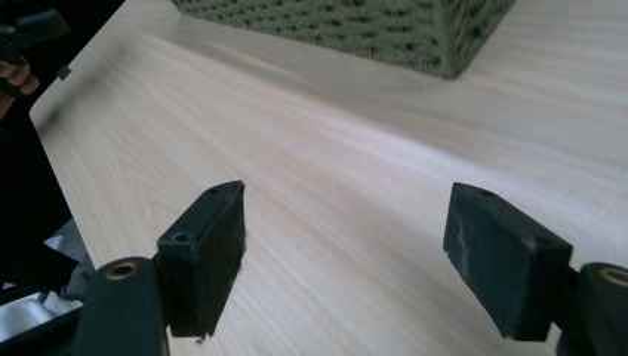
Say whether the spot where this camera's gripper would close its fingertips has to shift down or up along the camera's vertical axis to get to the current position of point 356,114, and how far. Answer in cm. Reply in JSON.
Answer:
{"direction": "up", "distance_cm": 4.9}

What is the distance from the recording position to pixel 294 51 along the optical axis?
0.27 m

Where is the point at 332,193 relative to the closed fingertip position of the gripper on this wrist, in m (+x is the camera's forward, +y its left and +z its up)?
(0.077, -0.003, 0.000)

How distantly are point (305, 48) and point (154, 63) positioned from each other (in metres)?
0.23

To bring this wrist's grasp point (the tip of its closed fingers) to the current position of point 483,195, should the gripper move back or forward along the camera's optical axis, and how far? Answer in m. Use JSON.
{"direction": "back", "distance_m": 0.024}

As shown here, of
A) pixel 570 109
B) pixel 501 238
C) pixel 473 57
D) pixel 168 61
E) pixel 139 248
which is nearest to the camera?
pixel 501 238

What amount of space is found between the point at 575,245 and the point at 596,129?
0.05 m

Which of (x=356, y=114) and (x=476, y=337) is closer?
(x=476, y=337)

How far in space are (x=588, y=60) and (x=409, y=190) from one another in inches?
4.15

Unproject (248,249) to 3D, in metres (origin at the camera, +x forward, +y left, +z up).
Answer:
(0.200, 0.040, -0.044)

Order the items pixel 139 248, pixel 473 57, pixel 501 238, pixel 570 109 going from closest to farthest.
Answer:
pixel 501 238 → pixel 570 109 → pixel 473 57 → pixel 139 248

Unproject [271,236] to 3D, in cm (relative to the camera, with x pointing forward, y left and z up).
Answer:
(19.6, 2.5, -3.5)

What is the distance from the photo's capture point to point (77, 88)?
472mm

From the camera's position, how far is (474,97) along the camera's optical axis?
0.17 metres

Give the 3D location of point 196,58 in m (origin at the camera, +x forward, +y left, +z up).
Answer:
(0.342, 0.124, 0.129)

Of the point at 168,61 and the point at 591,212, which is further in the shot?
the point at 168,61

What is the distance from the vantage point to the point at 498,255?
77 mm

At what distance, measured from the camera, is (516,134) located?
0.15m

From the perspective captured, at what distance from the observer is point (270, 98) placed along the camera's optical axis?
0.25 meters

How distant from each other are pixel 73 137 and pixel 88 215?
156mm

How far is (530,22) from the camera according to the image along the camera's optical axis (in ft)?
0.58

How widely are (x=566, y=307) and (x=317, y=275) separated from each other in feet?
0.39

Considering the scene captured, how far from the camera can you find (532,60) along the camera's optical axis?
0.550 feet

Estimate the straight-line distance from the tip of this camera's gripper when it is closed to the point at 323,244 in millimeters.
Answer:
71

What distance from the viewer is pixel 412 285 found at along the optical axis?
0.15 m

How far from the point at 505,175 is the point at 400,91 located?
0.08 m
